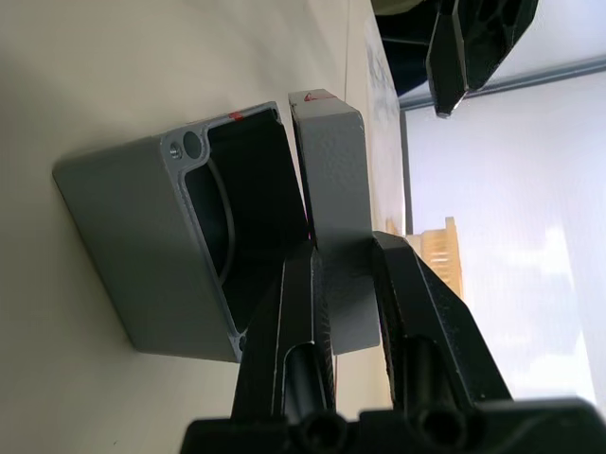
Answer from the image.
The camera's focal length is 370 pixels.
Operator: Please report the distance between the lens and the box at [142, 236]. A rough figure will do.
Robot: Looks like 10 cm.
Operator: depth from camera for point [195, 325]
A rough figure will do.
Robot: About 11 cm.
Operator: If I'm looking through this camera, how far away is the lid at [326, 161]? A rough figure will do.
Robot: 9 cm.
Operator: Need to know if point [517, 33] is further from the camera than point [115, 219]. True or false?
Robot: true
Operator: Would you say point [544, 329] is behind point [74, 175], depth-wise, from the camera's view? True or false?
Robot: true
Operator: Give the depth of point [18, 98] relative to the camera. A rough figure will do.
Robot: That's 10 cm.
Operator: What's the depth to point [141, 219]? A rough figure will do.
Robot: The depth is 10 cm.
Operator: Judging from the image, how far is the box at [142, 236] from the lid at [326, 161]? A rough figure will do.
Robot: I get 5 cm.
